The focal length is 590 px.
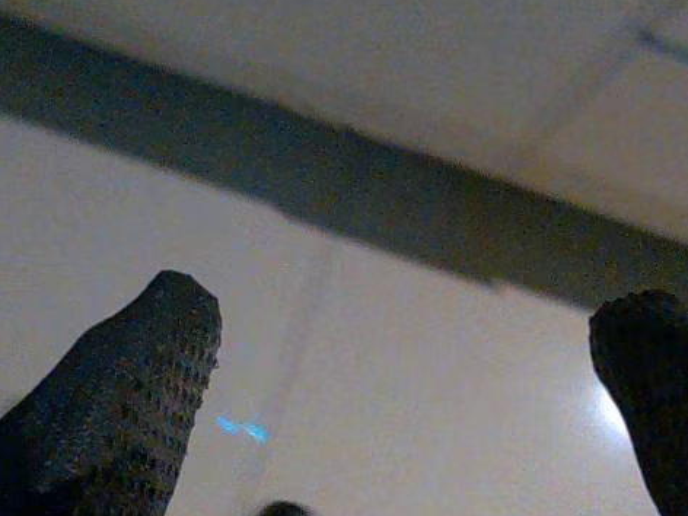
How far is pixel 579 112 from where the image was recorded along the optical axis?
0.498 meters

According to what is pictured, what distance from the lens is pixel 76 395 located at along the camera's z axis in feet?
0.215

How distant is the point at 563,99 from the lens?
1.600ft

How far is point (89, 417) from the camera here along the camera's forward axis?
6.3 centimetres

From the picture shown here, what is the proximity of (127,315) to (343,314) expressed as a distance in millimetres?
608

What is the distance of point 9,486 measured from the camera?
0.057 m

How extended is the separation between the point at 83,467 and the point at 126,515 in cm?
1.2

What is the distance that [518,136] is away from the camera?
0.570m

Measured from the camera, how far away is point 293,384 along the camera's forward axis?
66.3 cm

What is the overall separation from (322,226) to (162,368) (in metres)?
0.634

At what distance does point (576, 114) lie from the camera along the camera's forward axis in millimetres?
499

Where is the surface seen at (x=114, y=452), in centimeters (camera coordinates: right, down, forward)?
(-2.5, 2.1, 6.4)

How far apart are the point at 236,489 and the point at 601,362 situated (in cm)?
60.3

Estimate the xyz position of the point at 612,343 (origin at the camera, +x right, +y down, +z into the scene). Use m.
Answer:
(0.044, 0.014, 0.093)

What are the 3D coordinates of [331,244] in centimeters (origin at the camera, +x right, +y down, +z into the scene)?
(-1.5, -1.6, 70.5)

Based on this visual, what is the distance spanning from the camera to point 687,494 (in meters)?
0.074

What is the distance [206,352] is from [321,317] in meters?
0.590
